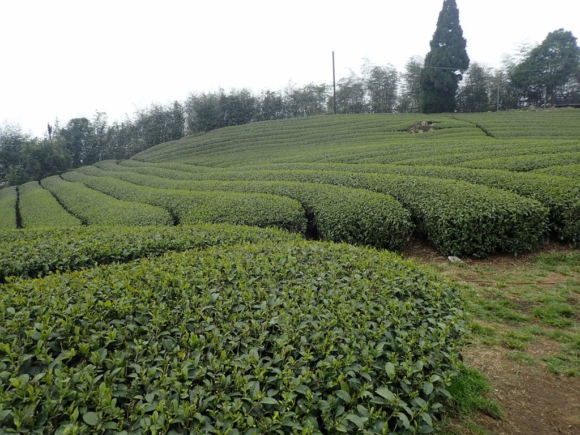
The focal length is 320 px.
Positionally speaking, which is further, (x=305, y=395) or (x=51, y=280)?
(x=51, y=280)

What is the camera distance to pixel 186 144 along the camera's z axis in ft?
115

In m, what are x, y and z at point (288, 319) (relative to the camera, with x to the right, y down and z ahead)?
(-0.01, 0.77, 2.43)

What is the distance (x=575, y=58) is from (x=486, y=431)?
4472 centimetres

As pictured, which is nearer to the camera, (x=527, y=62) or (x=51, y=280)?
(x=51, y=280)

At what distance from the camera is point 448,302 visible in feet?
9.88

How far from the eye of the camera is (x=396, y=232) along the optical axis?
708 cm

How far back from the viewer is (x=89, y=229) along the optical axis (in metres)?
6.48

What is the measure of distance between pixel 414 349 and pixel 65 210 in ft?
55.6

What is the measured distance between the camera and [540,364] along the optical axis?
3.35 metres

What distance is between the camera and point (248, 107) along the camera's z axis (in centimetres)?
4553

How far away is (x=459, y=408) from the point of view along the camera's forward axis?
2.70 metres

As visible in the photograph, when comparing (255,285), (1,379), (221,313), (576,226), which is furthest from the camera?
(576,226)

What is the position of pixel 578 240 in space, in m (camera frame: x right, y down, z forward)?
(5.77, 0.46, 6.49)

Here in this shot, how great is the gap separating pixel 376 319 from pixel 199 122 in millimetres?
45282

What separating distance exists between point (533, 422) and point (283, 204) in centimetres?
649

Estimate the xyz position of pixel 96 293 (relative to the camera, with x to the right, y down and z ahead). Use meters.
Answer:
(-1.67, 0.66, 2.79)

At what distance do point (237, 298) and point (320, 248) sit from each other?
5.56 feet

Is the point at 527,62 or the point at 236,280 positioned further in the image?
the point at 527,62

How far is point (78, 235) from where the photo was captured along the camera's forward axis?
18.7ft

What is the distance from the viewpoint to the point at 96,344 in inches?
83.0

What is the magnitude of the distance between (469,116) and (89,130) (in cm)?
4500

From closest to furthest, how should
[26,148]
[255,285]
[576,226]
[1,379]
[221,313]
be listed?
1. [1,379]
2. [221,313]
3. [255,285]
4. [576,226]
5. [26,148]
